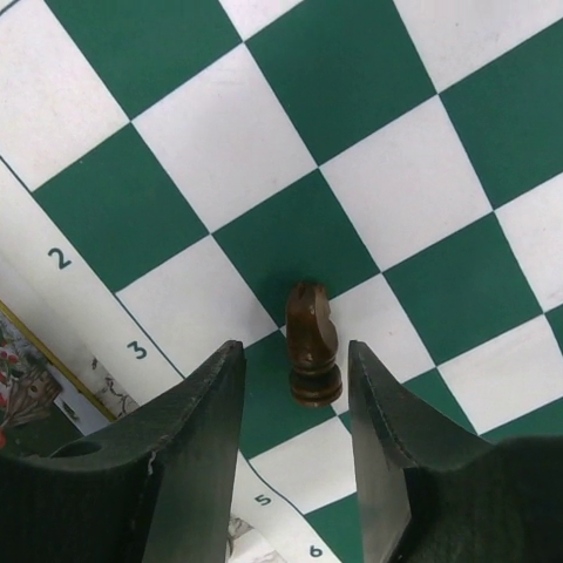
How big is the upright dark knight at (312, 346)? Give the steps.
Real span ≈ 3.8 cm
Edges: (307, 280), (317, 406)
Span in pixels = √((317 − 307)² + (406 − 280)²) = 126 px
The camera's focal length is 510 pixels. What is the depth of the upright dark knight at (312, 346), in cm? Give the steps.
Depth = focal length × real span / span in pixels = 510 × 3.8 / 126 = 15.4 cm
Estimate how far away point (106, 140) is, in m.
0.139
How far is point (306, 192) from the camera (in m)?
0.145
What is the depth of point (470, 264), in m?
0.154
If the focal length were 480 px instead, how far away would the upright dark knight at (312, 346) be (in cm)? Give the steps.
Depth = focal length × real span / span in pixels = 480 × 3.8 / 126 = 14.5 cm
